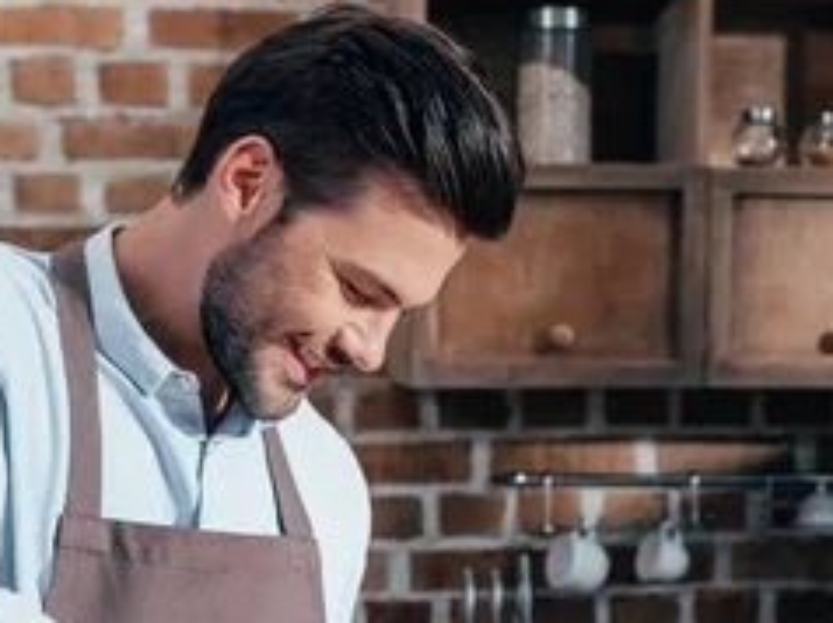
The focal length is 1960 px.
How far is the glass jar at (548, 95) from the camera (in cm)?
314.3
